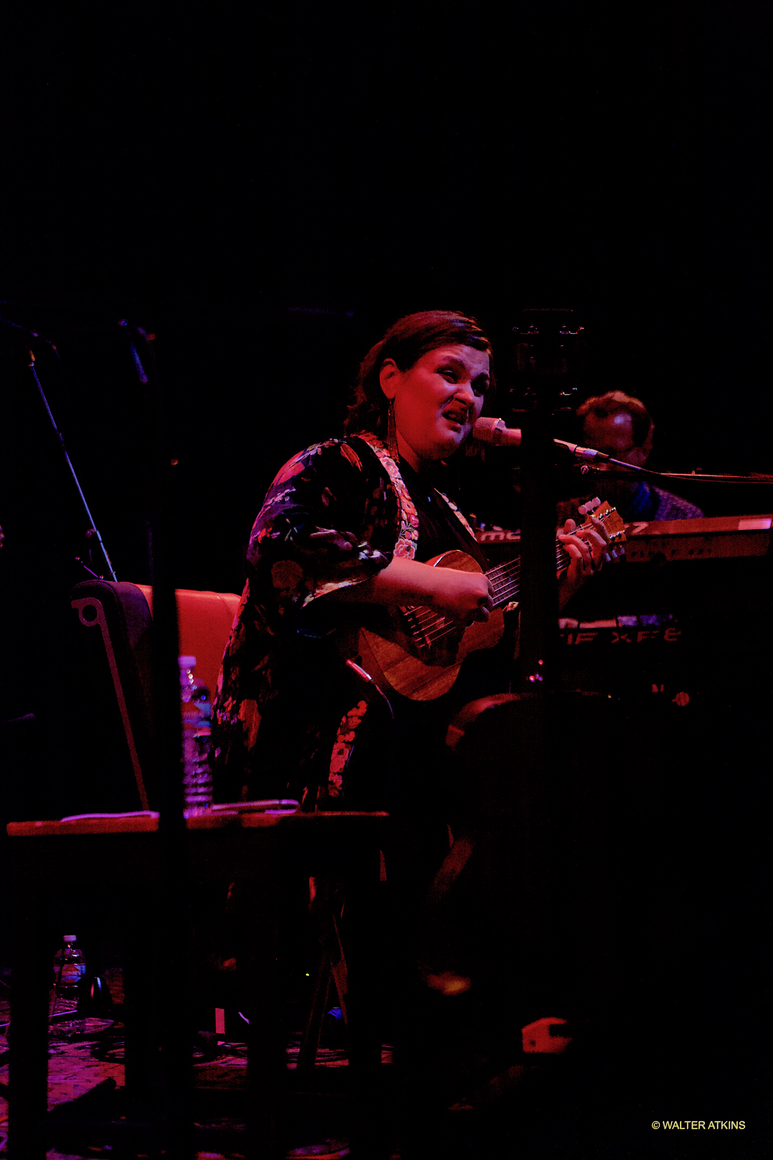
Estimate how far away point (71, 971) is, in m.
7.229
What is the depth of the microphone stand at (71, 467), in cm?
692.8
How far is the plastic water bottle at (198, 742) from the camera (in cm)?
617.9
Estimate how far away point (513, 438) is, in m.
6.447
